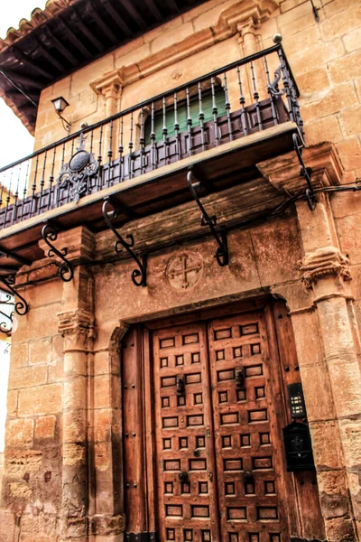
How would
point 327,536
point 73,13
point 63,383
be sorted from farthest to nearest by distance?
point 73,13 → point 63,383 → point 327,536

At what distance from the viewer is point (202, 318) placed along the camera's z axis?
4.31m

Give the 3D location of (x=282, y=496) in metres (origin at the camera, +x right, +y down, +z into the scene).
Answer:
(0.80, 1.78, 3.55)

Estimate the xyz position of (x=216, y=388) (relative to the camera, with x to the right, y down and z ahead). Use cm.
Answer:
(32, 106, 404)

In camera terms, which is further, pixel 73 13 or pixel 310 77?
pixel 73 13

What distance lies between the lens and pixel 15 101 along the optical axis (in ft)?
23.0

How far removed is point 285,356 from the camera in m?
3.81

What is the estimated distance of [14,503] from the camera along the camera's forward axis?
448 centimetres

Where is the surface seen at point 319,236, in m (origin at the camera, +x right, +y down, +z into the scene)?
(1.11, -0.28, 3.58)

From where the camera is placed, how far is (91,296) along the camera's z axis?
4.77 meters

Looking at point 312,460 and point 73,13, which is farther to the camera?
point 73,13

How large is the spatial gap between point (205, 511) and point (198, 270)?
6.92ft

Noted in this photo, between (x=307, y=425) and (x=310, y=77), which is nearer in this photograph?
(x=307, y=425)

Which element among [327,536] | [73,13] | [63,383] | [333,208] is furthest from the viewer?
[73,13]

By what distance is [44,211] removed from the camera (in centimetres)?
488

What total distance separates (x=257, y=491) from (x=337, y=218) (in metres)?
2.35

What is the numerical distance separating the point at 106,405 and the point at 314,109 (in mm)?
3469

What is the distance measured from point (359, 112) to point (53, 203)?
10.6ft

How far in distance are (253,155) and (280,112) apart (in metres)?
0.49

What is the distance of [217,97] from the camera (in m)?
5.31

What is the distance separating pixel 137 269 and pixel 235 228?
1.08 meters

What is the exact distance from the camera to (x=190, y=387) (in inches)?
164

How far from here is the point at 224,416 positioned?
3955 mm
